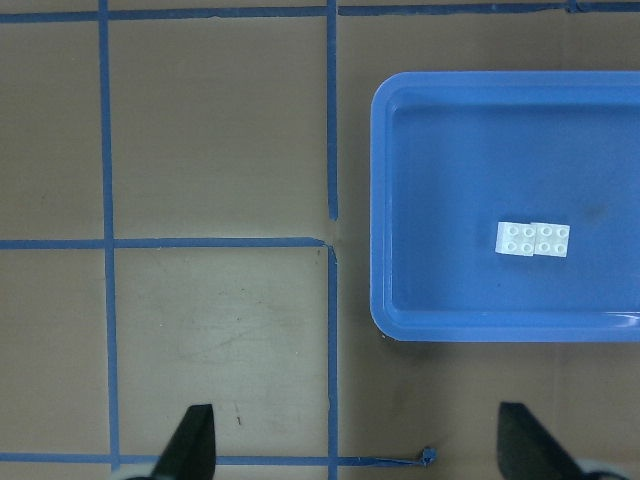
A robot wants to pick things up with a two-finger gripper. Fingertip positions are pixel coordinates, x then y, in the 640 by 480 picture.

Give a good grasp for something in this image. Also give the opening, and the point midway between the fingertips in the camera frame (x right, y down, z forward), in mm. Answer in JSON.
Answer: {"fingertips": [[527, 263], [529, 212]], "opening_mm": 53, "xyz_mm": [213, -4, 481]}

